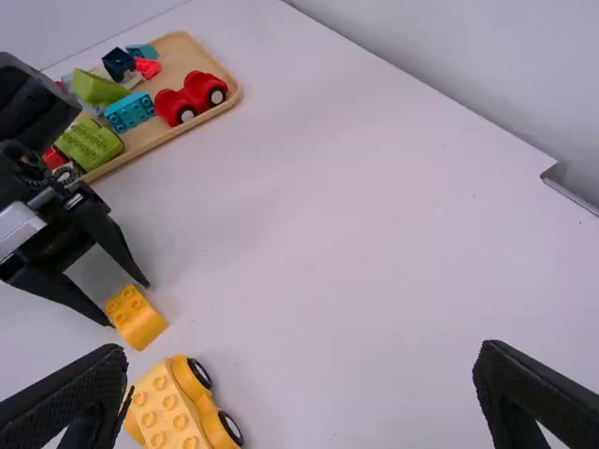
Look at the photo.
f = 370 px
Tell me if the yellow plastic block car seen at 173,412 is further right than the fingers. No
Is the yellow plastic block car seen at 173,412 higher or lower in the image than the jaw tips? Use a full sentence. In the image, the yellow plastic block car seen at 173,412 appears lower than the jaw tips.
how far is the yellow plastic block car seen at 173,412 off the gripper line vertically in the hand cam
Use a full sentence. In the end effector frame, the vertical misalignment between the approach axis and the yellow plastic block car seen at 173,412 is 14.0 centimeters down.
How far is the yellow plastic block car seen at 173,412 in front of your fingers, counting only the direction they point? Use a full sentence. The gripper's remaining advance to be level with the yellow plastic block car seen at 173,412 is 9.2 centimeters.
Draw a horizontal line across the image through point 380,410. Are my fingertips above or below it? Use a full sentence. The fingertips appear above point 380,410 in the image.
